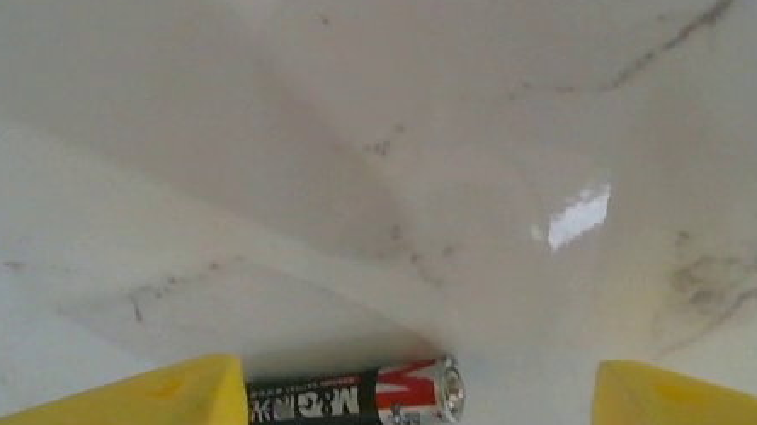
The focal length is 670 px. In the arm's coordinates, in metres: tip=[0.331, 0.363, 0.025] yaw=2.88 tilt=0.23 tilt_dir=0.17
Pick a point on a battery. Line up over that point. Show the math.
Battery: at (422, 391)
Spot straight below the gripper: (438, 322)
Offset right in the picture ≈ -0.001 m
Offset up in the picture ≈ -0.009 m
Picture right, in the arm's axes = (cos(yaw), sin(yaw)) = (cos(2.88), sin(2.88)) = (-0.966, 0.259)
Picture up, in the arm's axes = (-sin(yaw), cos(yaw)) = (-0.259, -0.966)
Move = offset right · picture right + offset up · picture up = -0.001 · (-0.966, 0.259) + (-0.009) · (-0.259, -0.966) = (0.003, 0.008) m
New position = tip + move = (0.331, 0.363) + (0.003, 0.008) = (0.334, 0.371) m
Length of the move = √(0.003² + 0.008²) = 0.009 m
Lined up before the move (within 0.02 m)? 0.009 < 0.02, so yes
